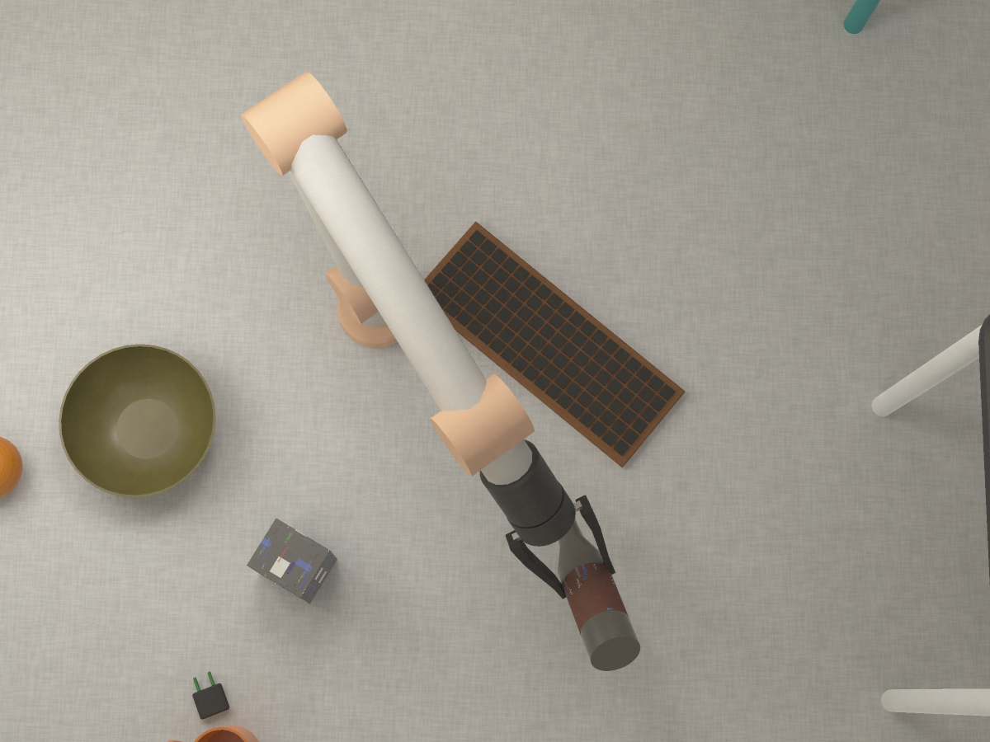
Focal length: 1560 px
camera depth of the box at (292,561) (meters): 1.9
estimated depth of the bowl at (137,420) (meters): 2.0
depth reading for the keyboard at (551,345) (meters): 2.0
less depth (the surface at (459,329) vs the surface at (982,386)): surface at (982,386)
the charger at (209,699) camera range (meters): 1.9
